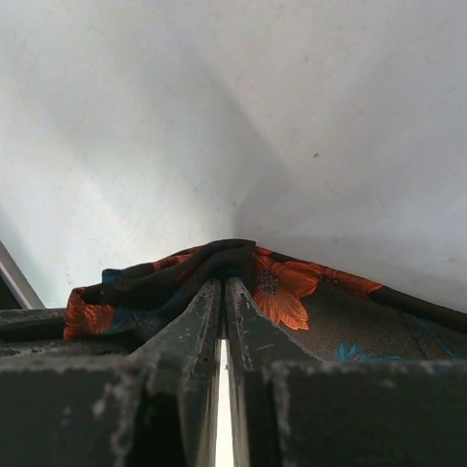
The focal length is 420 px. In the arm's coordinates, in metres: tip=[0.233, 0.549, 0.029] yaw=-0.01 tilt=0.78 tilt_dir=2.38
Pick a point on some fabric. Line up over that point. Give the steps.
Fabric: pixel (352, 320)
Spot straight below the gripper: (221, 284)
Gap right in the picture ≈ 0.044 m
Gap up in the picture ≈ -0.005 m
Picture right, in the arm's axes = (cos(yaw), sin(yaw)) = (cos(-0.01), sin(-0.01)) = (1.000, -0.010)
Picture up, in the arm's axes = (-sin(yaw), cos(yaw)) = (0.010, 1.000)
Move = gap right * picture right + gap up * picture up = 0.044 * (1.000, -0.010) + (-0.005) * (0.010, 1.000) = (0.044, -0.005) m
New position = tip + move = (0.233, 0.549) + (0.044, -0.005) = (0.277, 0.544) m
Distance to move = sqrt(0.044^2 + (-0.005)^2) = 0.044 m
Lined up before moving (within 0.02 m)? 0.044 >= 0.02, so no
